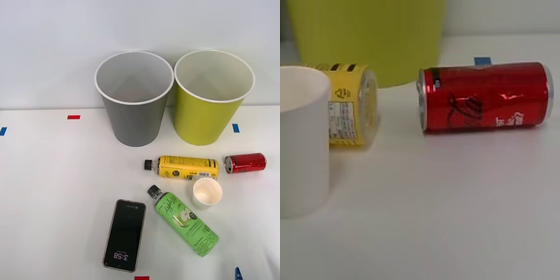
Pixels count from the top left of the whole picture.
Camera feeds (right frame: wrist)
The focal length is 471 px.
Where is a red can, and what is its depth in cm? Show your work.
Pixel: (486, 97)
Edge pixels: (419, 102), (551, 93)
Apparent size = sqrt((551 - 419)**2 + (102 - 93)**2) = 132 px
Actual size ~ 10.6 cm
Depth = focal length * actual size / apparent size = 471 * 10.6 / 132 = 37.8 cm
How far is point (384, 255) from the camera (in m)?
0.28
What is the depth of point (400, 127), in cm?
41.0
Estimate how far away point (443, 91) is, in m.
0.37
